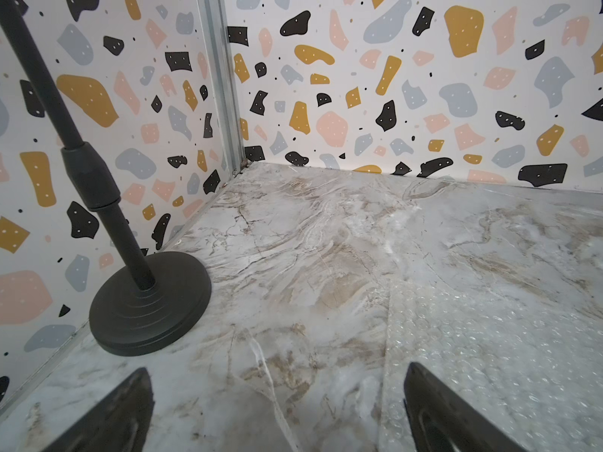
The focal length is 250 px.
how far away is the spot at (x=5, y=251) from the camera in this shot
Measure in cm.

20.3 centimeters

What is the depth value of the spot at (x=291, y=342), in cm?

21.5 centimeters

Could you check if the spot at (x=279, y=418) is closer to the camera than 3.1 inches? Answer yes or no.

no

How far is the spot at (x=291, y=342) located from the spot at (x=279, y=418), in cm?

5.4 centimeters

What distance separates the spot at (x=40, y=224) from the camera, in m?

0.228 meters

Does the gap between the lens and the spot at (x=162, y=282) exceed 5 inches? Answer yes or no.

yes

